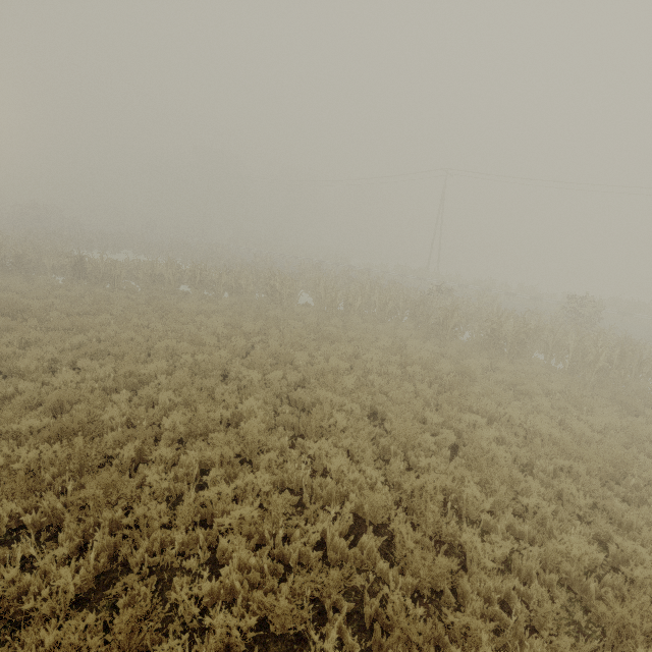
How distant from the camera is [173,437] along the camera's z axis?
6.49m

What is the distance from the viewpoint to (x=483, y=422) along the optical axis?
788cm

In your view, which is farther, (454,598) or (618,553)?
(618,553)

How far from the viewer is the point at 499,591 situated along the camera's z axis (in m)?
4.28

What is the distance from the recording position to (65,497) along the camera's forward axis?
4871 millimetres

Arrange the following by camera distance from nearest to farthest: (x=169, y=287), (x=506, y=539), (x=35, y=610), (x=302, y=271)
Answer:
(x=35, y=610)
(x=506, y=539)
(x=169, y=287)
(x=302, y=271)

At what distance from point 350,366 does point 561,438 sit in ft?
20.4

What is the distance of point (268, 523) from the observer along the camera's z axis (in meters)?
4.68

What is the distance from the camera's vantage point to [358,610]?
405cm

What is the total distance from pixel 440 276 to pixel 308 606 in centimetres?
3351

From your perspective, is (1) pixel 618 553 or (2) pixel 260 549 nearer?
(2) pixel 260 549

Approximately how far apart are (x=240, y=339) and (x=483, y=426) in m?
8.19

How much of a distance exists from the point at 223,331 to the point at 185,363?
2.68 metres

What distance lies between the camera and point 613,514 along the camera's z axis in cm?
571

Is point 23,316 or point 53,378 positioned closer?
point 53,378

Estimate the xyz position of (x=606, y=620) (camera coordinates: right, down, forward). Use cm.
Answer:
(329, 346, 382)

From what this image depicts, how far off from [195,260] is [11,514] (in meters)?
28.6

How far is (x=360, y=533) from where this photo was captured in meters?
5.10

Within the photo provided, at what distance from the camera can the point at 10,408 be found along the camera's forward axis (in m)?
6.59

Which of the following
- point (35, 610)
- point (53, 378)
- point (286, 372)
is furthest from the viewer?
point (286, 372)

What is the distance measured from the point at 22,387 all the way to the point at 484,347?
1546cm

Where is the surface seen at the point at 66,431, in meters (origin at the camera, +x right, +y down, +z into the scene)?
(-4.64, 1.89, 5.84)

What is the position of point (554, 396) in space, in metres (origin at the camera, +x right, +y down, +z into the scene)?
(7.23, 2.24, 10.31)
